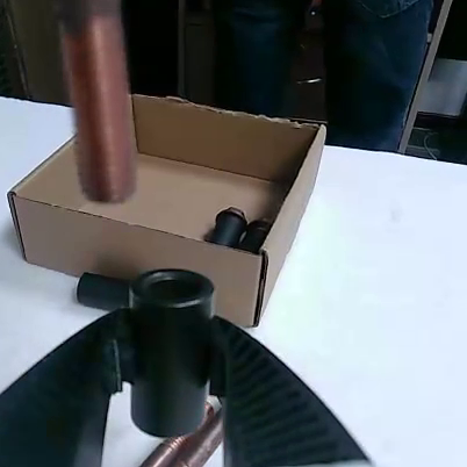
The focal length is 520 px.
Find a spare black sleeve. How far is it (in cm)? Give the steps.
Location: (101, 288)
Edge pixels: (100, 309), (106, 276)
Size in the image = √((106 − 100)² + (309 − 276)²) = 34 px
Physical size ≈ 1.9 cm
Distance from the camera = focal length × physical size / size in the image = 520 × 1.9 / 34 = 29.1 cm
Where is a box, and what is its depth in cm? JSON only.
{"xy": [155, 252], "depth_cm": 29.0}
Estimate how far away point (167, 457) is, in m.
0.22
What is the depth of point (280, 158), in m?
0.42
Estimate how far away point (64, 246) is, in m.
0.31
